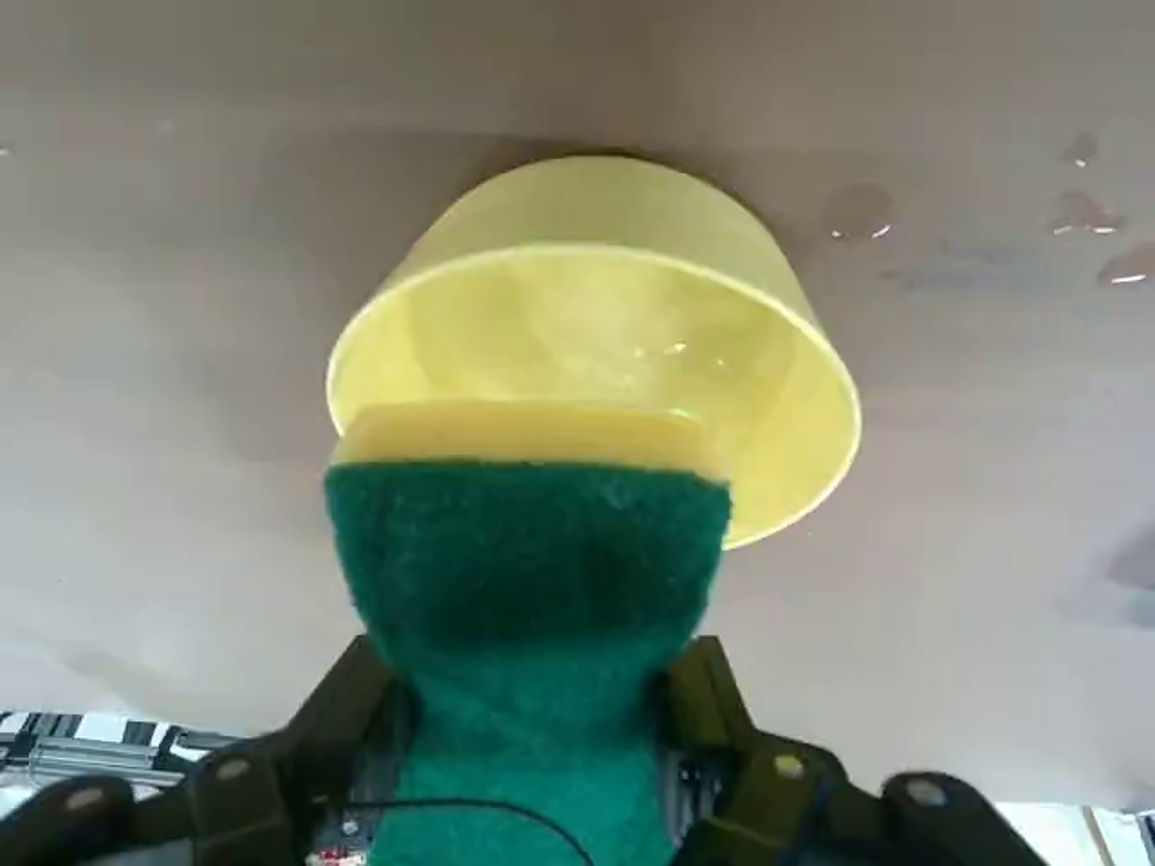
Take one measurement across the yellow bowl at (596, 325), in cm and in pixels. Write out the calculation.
Physical size ≈ 9.1 cm
Edge pixels: (398, 268), (858, 404)
Size in the image = √((858 − 398)² + (404 − 268)²) = 480 px
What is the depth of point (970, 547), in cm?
27.7
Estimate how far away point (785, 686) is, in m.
0.443
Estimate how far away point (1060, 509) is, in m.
0.250
